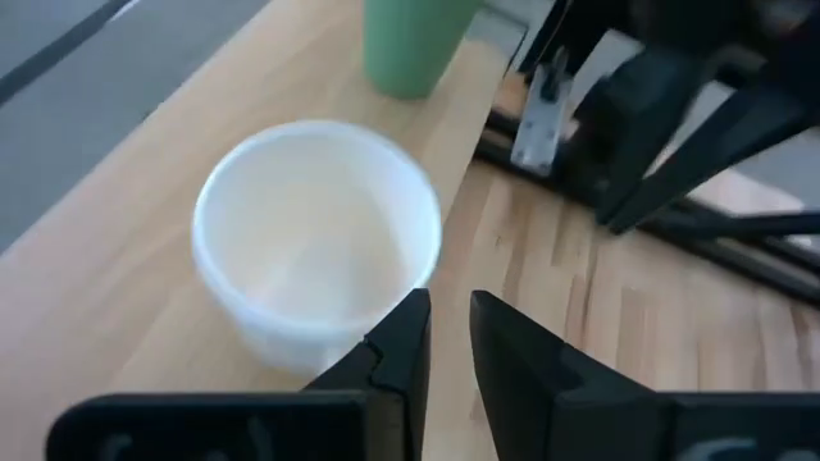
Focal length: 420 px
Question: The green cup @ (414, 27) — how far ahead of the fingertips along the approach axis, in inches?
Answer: 7 inches.

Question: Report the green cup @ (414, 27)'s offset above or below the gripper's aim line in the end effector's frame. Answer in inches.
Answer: The TCP, moving up or down in the end effector's frame to center on the green cup @ (414, 27), needs to go 4 inches up.

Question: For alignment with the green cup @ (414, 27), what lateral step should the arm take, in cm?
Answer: Roughly 1 centimetre left for the green cup @ (414, 27).

